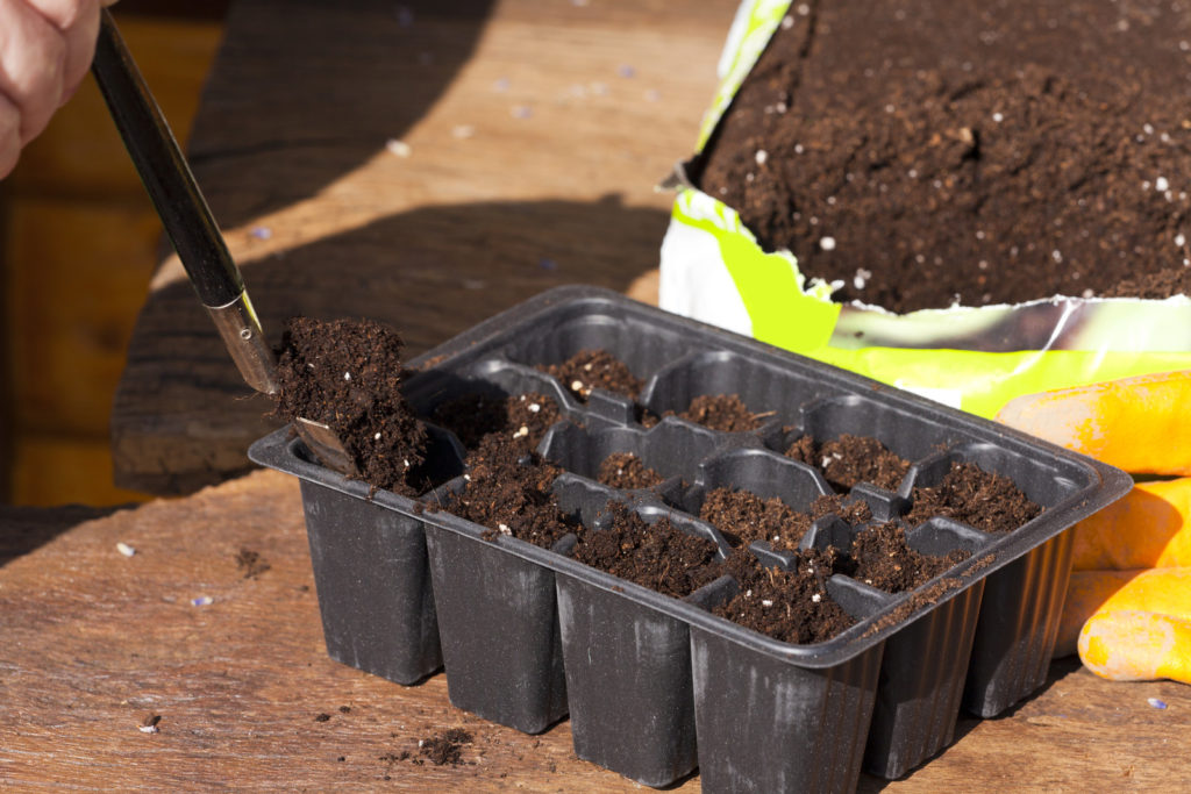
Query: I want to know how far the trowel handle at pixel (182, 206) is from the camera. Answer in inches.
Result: ~26.0 inches
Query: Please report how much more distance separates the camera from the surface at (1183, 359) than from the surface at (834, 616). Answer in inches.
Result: ~4.1 inches
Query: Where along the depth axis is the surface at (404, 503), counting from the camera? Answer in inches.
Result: ~26.5 inches
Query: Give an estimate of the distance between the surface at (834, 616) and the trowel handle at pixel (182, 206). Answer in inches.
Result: ~9.1 inches
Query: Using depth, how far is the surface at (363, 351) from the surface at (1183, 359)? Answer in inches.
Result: ~10.9 inches
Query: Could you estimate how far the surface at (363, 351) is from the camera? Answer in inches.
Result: ~27.3 inches
